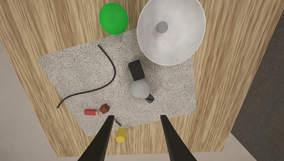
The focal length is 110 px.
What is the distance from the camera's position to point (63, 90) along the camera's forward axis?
364 millimetres

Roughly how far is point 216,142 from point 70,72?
65.2cm

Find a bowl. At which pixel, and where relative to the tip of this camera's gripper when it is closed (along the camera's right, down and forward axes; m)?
[177, 33], offset (0.105, -0.175, 0.158)

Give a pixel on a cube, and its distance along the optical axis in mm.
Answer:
(104,109), 371 mm

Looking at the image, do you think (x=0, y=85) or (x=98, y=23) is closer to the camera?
(x=98, y=23)

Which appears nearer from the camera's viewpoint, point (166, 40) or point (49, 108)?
point (166, 40)

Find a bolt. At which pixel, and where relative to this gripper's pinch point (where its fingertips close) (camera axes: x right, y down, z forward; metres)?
(117, 122), offset (-0.087, 0.111, 0.270)

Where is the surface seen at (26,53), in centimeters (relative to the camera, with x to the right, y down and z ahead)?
(-33.0, -7.7, 31.4)

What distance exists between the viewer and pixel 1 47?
1.01 m

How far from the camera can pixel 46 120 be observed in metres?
0.41

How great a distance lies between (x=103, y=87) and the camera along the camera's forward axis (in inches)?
14.11

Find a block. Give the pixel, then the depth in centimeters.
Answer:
[136,70], 31.2 centimeters

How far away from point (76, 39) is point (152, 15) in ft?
0.71

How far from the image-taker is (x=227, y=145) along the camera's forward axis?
1.66 m

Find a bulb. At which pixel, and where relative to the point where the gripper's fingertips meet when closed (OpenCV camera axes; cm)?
(141,90), offset (0.4, -1.8, 16.6)

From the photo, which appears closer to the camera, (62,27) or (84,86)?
(62,27)

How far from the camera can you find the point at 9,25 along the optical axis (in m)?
0.28

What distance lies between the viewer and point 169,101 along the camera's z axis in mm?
396

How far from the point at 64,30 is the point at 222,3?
41.9cm

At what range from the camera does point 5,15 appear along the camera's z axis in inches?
10.87

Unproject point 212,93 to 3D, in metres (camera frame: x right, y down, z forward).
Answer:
(0.249, 0.047, 0.390)

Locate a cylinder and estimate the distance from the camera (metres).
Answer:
[162,27], 0.274 metres

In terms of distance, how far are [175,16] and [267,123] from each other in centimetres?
56.7
